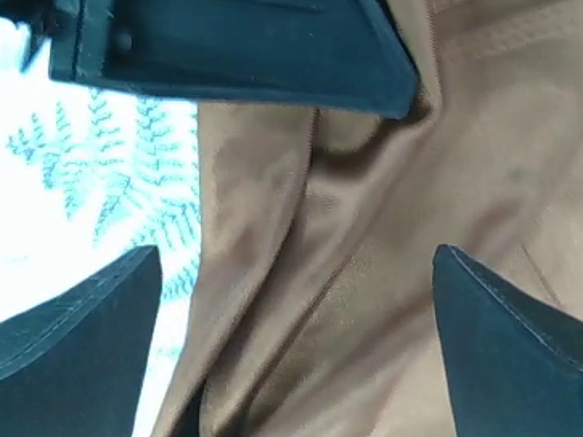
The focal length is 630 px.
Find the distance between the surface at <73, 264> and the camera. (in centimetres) Approximately 24 cm.
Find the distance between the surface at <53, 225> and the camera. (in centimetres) Approximately 23 cm.
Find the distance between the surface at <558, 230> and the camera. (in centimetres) Approximately 18 cm.
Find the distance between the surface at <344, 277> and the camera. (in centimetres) Approximately 21 cm.
